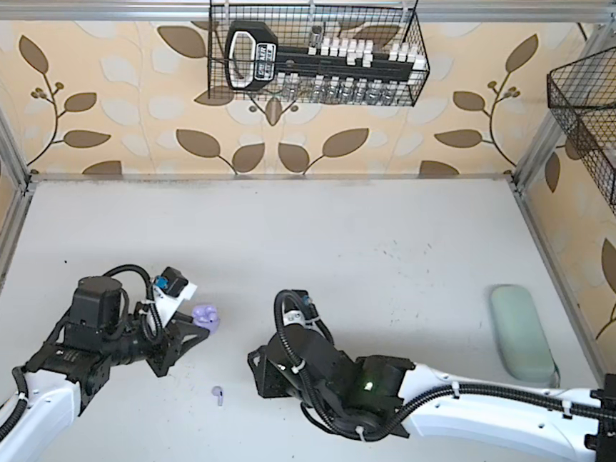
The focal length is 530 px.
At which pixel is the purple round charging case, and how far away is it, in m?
(205, 315), 0.820 m
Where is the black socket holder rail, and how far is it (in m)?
(352, 71), 0.840 m
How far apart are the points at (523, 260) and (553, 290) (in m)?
0.090
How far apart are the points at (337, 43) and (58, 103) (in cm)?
60.9
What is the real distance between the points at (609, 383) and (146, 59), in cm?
89.3
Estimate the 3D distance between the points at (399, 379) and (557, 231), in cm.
80.4
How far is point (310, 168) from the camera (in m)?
1.251
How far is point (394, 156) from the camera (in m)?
1.217
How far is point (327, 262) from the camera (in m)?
1.098
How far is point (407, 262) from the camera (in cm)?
109.0
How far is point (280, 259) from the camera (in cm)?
109.2
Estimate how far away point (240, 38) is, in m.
0.804
